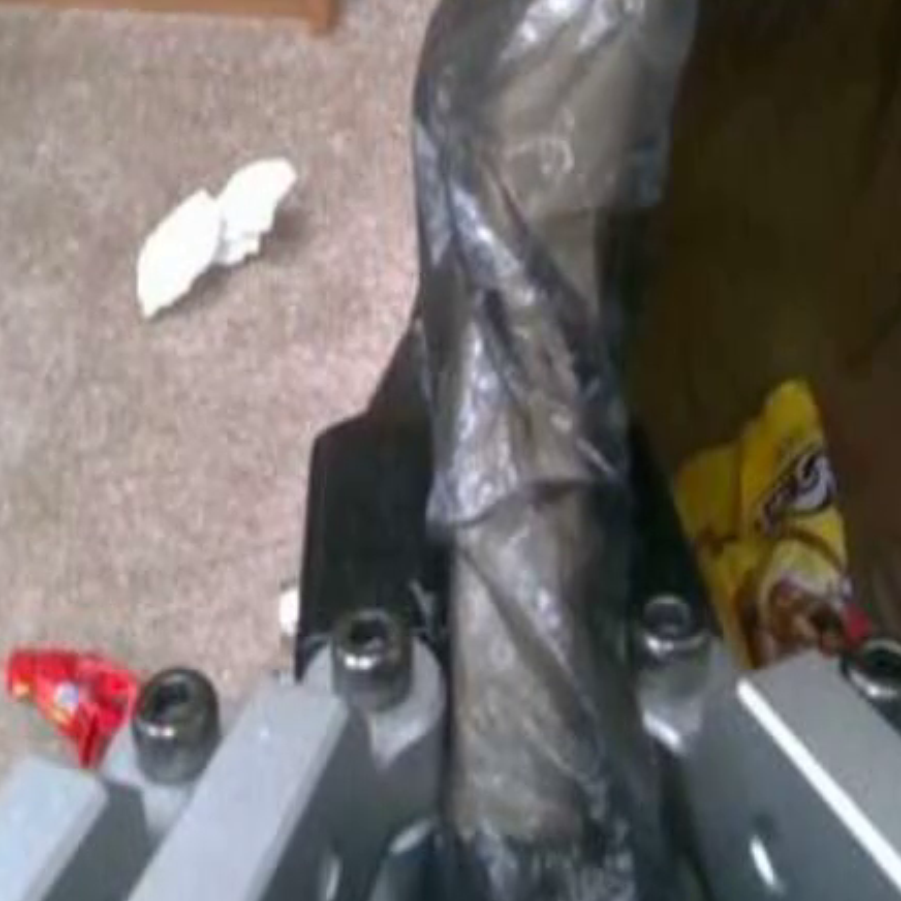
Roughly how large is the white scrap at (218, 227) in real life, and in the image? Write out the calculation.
Actual size: about 11.1 cm
Edges: (137, 276), (295, 182)
Size in the image = sqrt((295 - 137)^2 + (276 - 182)^2) = 184 px
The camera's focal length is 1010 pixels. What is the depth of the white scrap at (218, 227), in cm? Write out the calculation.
Depth = focal length * actual size / size in the image = 1010 * 11.1 / 184 = 60.9 cm
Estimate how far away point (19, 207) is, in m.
0.704
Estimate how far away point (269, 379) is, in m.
0.621
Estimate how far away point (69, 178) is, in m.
0.715
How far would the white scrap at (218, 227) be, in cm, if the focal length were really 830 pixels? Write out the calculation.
Depth = focal length * actual size / size in the image = 830 * 11.1 / 184 = 50.1 cm
